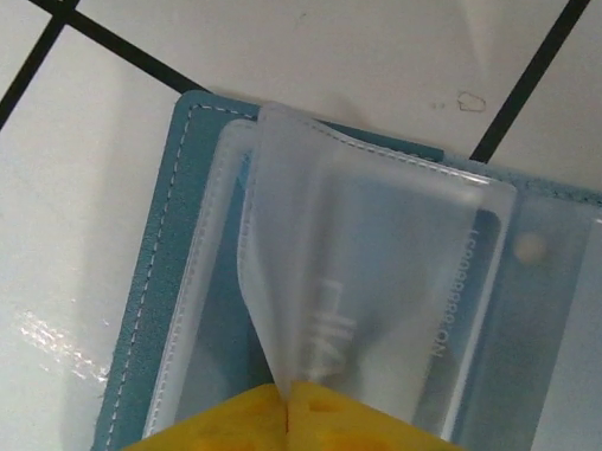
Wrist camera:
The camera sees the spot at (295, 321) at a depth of 4 inches.
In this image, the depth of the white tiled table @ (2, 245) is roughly 4 inches.
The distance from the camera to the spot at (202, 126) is 4 inches.
